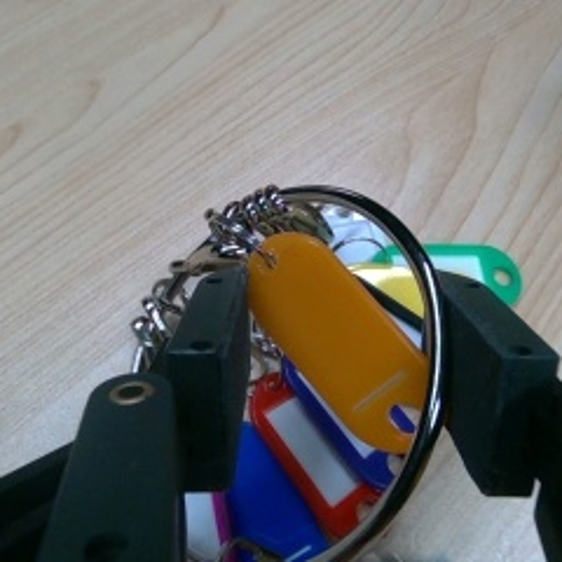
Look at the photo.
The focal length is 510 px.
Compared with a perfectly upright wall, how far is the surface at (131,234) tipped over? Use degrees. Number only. 90
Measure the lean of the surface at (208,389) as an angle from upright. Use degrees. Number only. 51
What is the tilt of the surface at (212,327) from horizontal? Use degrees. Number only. 40
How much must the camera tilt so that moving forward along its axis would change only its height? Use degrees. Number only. 28
